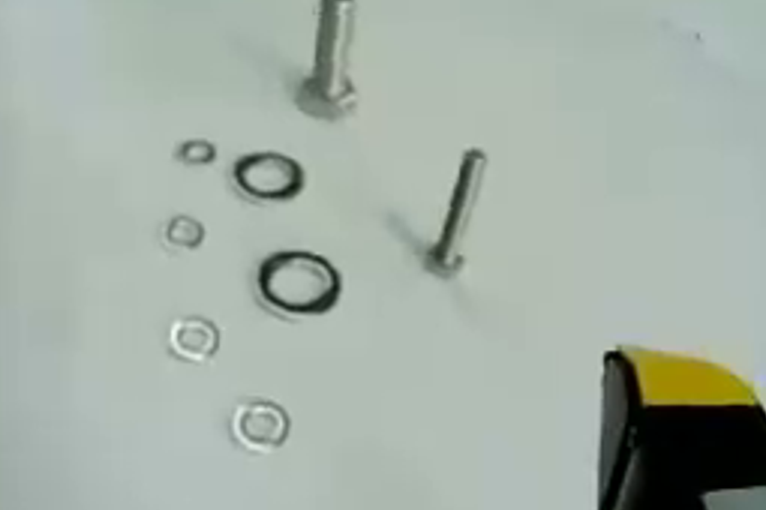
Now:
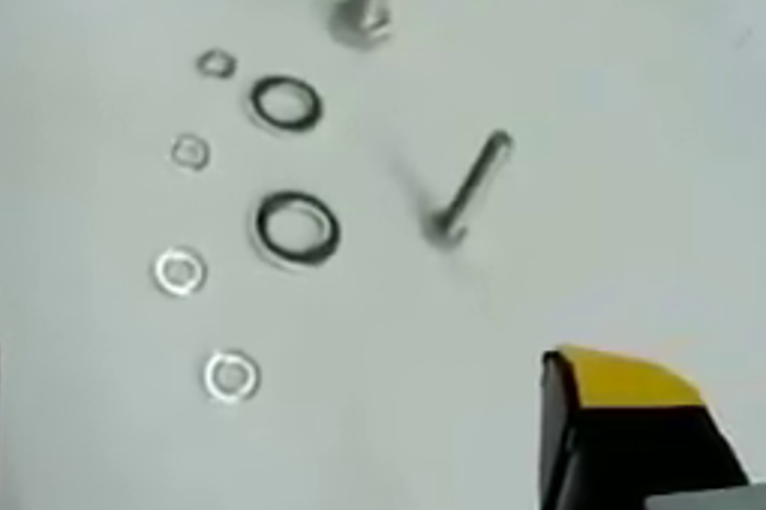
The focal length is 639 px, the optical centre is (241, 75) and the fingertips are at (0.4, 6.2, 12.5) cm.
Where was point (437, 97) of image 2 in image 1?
[410, 145]
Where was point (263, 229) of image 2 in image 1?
[267, 289]
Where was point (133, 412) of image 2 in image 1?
[168, 469]
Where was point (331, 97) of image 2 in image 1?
[311, 164]
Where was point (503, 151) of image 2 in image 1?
[478, 165]
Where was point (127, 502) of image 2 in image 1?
out of view
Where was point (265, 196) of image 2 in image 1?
[263, 259]
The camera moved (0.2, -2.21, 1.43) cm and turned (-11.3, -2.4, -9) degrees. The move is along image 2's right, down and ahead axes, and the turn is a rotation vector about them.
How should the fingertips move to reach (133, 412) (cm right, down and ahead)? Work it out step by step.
Match in image 1: (168, 469)
Lens distortion: too large to triangulate
Depth: about 18.1 cm
Right of the camera: about -3.4 cm
Down from the camera: about 10.7 cm
From the fingertips = (right, down, depth) - fingertips = (-3.4, 10.7, 18.1) - (0.4, 6.2, 12.5) = (-3.8, 4.5, 5.6) cm
Between the fingers? no
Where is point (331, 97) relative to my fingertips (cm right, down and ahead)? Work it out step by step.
Match in image 1: (311, 164)
Lens distortion: small
With the camera's turn undone = (311, 164) rotated by (11.3, 2.4, 9) degrees = (333, 50)
Shift in y = 50 - 97 = -47 px
Pixels from centre = 50 - 75 = -25 px
Depth = (focal length * move down - pixels from centre * move ahead) / shift = (639 * (-2.21) - (-25) * 1.43) / (-47) = (-1412.19 - (-35.75)) / (-47) = -1376.44 / (-47) = 29.3 cm
Right of the camera = (x - centre x) * depth / focal length = (331 - 241) * 29.3 / 639 = 4.1 cm
Down from the camera = (y - centre y) * depth / focal length = (97 - 75) * 29.3 / 639 = 1.0 cm
From the fingertips = (right, down, depth) - fingertips = (4.1, 1.0, 29.3) - (0.4, 6.2, 12.5) = (3.7, -5.2, 16.8) cm
Between the fingers? no
